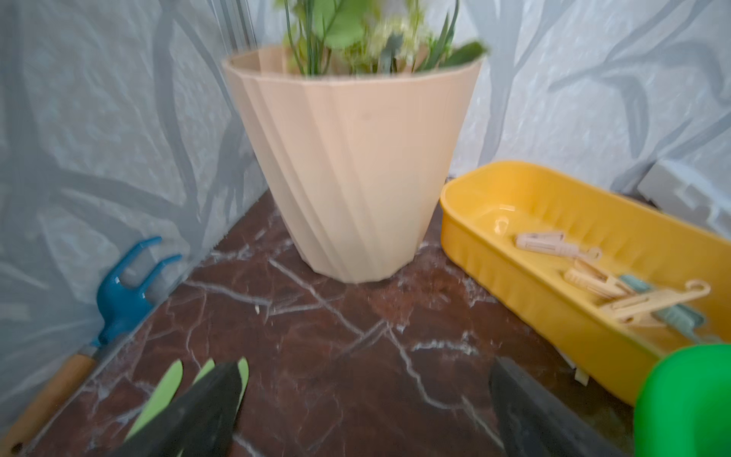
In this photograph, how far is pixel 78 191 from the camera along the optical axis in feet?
0.77

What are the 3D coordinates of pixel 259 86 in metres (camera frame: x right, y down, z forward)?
(-0.059, -0.074, 0.145)

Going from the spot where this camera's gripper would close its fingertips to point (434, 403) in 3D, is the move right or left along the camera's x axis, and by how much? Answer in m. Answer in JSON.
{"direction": "right", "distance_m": 0.051}

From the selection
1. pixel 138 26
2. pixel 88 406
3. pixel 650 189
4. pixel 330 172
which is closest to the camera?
pixel 330 172

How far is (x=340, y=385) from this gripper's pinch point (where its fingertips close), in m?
0.12

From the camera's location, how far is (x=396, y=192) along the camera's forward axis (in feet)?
0.62

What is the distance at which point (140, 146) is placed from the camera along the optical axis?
0.28 metres

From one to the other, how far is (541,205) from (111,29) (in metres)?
0.49

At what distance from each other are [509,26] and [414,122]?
0.30 meters

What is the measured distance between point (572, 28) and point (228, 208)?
52.7cm

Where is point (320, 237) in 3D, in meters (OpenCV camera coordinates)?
(-0.037, 0.008, 0.218)

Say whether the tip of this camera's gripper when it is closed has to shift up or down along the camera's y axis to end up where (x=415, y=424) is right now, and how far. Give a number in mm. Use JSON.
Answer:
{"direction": "down", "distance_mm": 78}

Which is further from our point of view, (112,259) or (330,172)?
(112,259)

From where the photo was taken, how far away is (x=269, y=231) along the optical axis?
32.8cm

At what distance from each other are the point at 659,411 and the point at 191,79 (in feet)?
1.57

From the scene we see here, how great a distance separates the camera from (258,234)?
32.4cm

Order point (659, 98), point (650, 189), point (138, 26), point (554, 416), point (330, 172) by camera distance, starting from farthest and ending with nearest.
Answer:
1. point (650, 189)
2. point (659, 98)
3. point (138, 26)
4. point (330, 172)
5. point (554, 416)

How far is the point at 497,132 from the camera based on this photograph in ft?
1.32

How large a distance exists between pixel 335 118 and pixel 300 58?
0.354 ft

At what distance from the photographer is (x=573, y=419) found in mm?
64

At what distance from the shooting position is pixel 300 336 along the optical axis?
0.23 metres

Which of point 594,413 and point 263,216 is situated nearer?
point 594,413

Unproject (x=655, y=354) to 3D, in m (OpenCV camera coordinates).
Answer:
(0.163, 0.067, 0.143)

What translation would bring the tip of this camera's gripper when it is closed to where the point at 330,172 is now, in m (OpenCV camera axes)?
(-0.022, -0.084, 0.072)

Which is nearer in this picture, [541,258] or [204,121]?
[541,258]

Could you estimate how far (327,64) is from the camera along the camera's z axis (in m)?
0.21

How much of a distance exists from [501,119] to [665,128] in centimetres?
21.3
